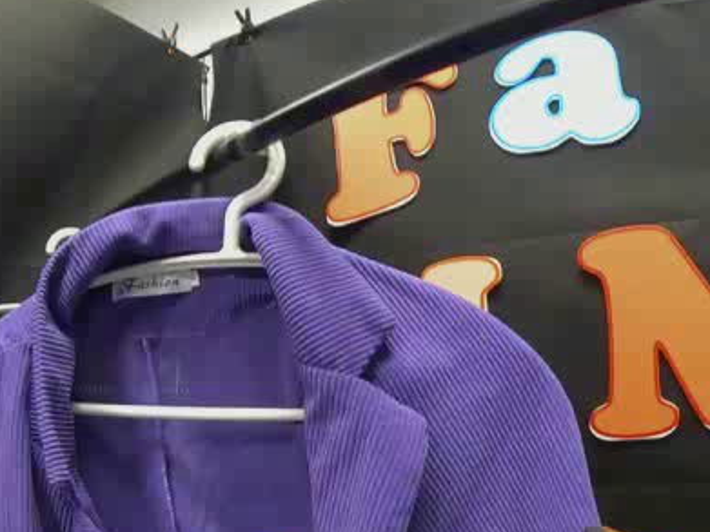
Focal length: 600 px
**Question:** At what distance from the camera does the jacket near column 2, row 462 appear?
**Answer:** 291 millimetres

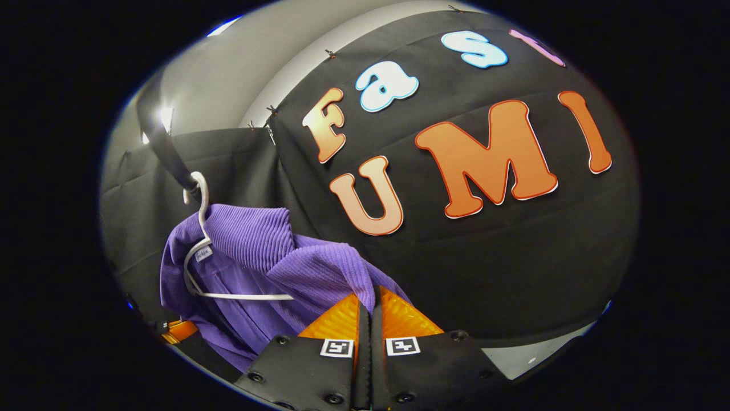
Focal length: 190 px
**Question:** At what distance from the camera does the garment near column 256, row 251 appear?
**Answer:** 133 millimetres

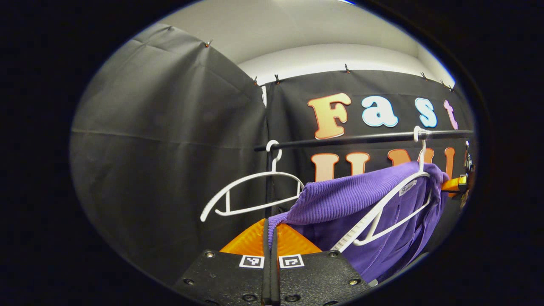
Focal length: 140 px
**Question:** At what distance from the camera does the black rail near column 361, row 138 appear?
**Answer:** 205 millimetres

